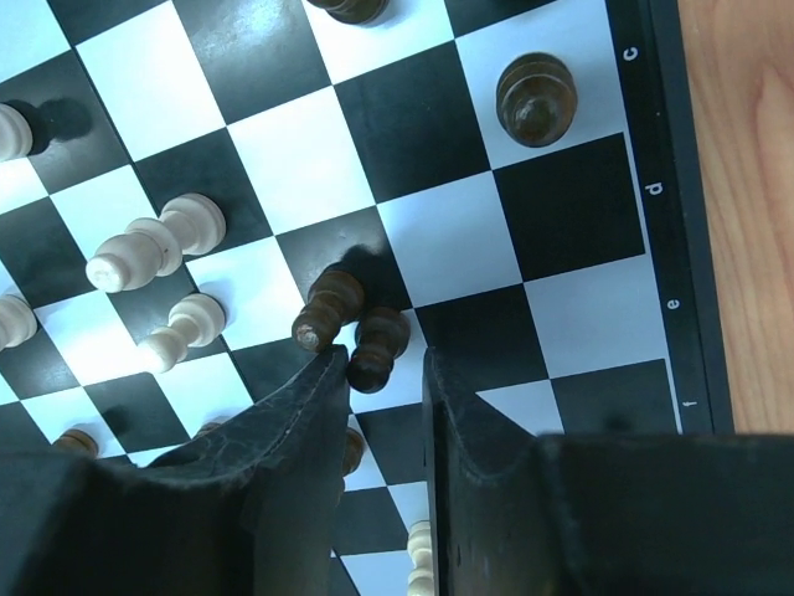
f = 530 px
What is the separation between the fingertips and the dark pawn at (x=382, y=332)?
0.8 centimeters

